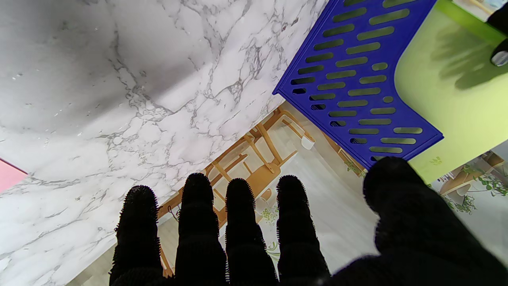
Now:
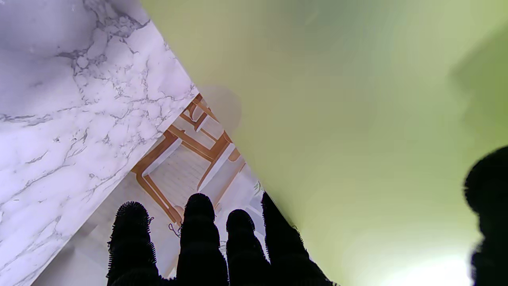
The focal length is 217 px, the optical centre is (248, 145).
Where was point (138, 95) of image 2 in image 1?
[159, 162]
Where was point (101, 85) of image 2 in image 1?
[128, 156]
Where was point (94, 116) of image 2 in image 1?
[116, 179]
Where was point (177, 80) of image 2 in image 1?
[197, 149]
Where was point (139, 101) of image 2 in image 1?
[159, 166]
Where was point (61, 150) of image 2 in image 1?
[79, 207]
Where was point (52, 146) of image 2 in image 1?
[72, 204]
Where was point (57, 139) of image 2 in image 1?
[78, 198]
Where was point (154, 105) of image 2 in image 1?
[172, 168]
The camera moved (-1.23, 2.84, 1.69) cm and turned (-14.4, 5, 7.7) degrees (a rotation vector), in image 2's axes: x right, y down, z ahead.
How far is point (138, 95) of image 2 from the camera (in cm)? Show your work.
In image 1: (159, 162)
Lens distortion: small
With the camera's turn undone = (159, 162) rotated by (14.4, -5, -7.7) degrees = (135, 121)
Parallax in y = 121 - 95 = 26 px
Pixels from centre = 121 - 145 = -24 px
Depth = (focal length * move down - pixels from centre * move ahead) / parallax = (217 * 2.84 - (-24) * 1.69) / 26 = (616.28 - (-40.56)) / 26 = 656.84 / 26 = 25.3 cm
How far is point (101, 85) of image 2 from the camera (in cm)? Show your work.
In image 1: (128, 156)
Lens distortion: small
With the camera's turn undone = (128, 156) rotated by (14.4, -5, -7.7) degrees = (100, 119)
Parallax in y = 119 - 85 = 34 px
Pixels from centre = 119 - 145 = -26 px
Depth = (focal length * move down - pixels from centre * move ahead) / parallax = (217 * 2.84 - (-26) * 1.69) / 34 = (616.28 - (-43.94)) / 34 = 660.22 / 34 = 19.4 cm
